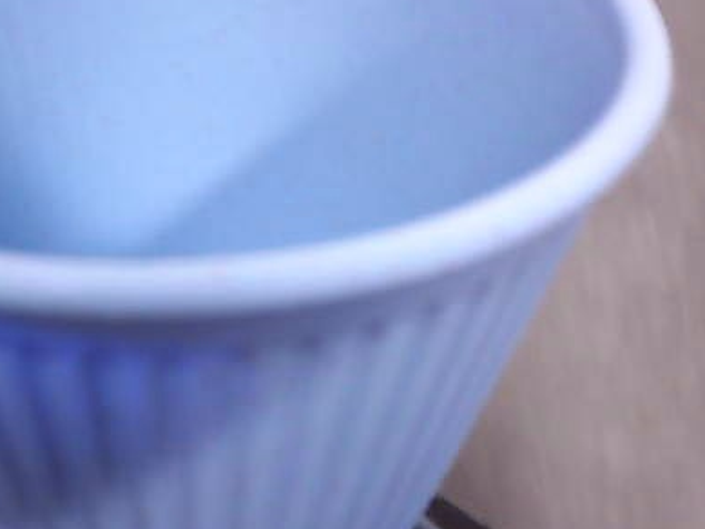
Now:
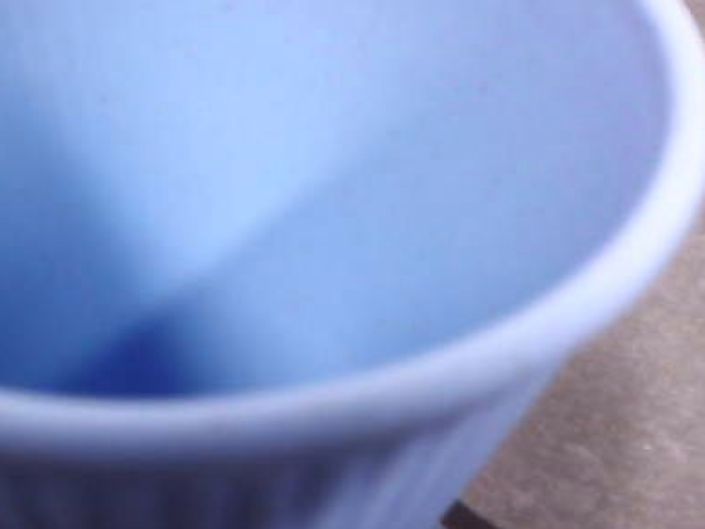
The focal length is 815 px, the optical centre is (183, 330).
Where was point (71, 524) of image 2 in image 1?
on the gripper
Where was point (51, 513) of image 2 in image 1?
on the gripper
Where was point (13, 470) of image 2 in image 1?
on the gripper
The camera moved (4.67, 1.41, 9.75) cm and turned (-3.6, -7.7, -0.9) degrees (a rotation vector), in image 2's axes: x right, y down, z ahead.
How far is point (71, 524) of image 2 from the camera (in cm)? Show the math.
Match in image 1: it moves with the camera, so can't triangulate
Estimated depth ≈ 5.4 cm
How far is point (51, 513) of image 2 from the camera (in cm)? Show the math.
Match in image 1: it moves with the camera, so can't triangulate
Estimated depth ≈ 5.3 cm
